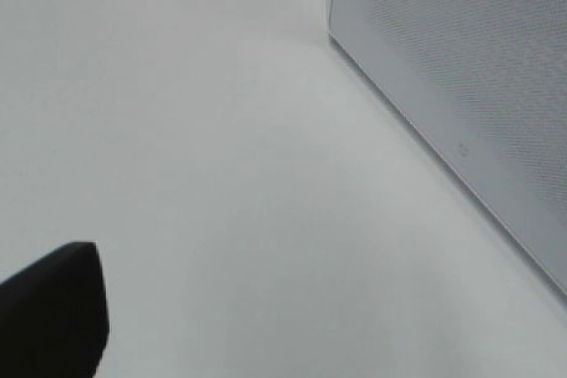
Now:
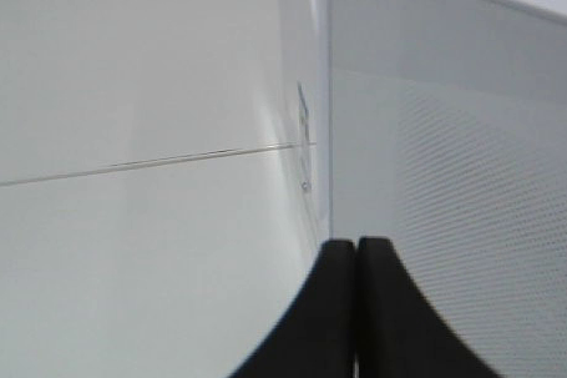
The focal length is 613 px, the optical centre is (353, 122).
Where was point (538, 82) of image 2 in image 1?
out of view
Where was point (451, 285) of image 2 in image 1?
out of view
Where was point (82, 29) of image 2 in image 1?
out of view
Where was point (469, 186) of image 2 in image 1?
out of view
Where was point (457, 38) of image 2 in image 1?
out of view
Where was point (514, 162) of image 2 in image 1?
out of view
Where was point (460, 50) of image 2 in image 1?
out of view
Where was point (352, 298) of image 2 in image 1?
on the gripper
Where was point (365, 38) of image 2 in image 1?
out of view
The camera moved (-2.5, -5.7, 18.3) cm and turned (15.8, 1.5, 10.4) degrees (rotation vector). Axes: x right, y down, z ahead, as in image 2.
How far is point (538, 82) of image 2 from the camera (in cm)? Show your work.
Same point in image 1: out of view, so can't triangulate
Depth by eye ≈ 18.2 cm
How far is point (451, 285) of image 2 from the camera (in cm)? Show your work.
Same point in image 1: out of view, so can't triangulate
Depth by eye ≈ 25.0 cm
